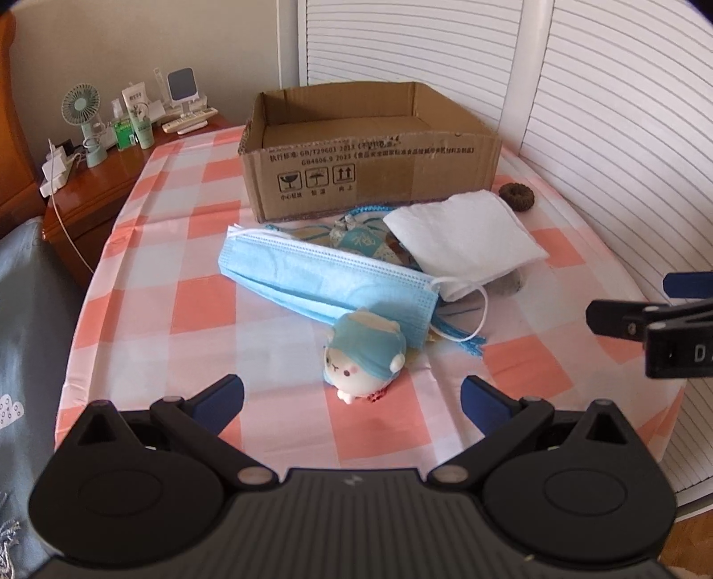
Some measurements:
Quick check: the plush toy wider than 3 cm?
yes

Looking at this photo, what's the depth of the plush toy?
17.4 cm

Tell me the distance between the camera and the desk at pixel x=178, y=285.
26.0 cm

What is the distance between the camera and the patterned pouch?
25.0 cm

